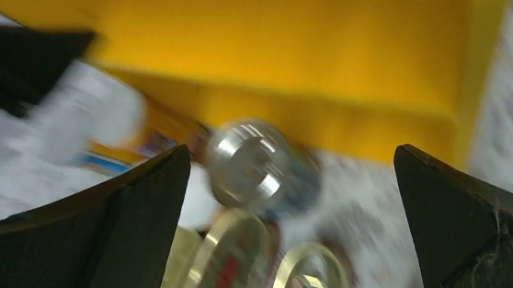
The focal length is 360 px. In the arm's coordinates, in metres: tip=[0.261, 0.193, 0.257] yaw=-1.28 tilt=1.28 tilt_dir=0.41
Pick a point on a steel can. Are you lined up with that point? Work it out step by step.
Steel can: pixel (313, 284)
Where the gripper would land if lowered straight down: (383, 215)
Offset right in the image ≈ -0.064 m
Offset up in the image ≈ -0.064 m
Image right, in the arm's axes = (cos(yaw), sin(yaw)) = (cos(-1.28), sin(-1.28)) = (0.287, -0.958)
Image up, in the arm's axes = (-sin(yaw), cos(yaw)) = (0.958, 0.287)
Move = offset right × image right + offset up × image up = -0.064 × (0.287, -0.958) + (-0.064) × (0.958, 0.287) = (-0.080, 0.043) m
New position = tip + move = (0.261, 0.193) + (-0.080, 0.043) = (0.181, 0.236) m
Length of the move = √((-0.080)² + 0.043²) = 0.091 m
Lined up (within 0.02 m)? 0.091 ≥ 0.02, so no
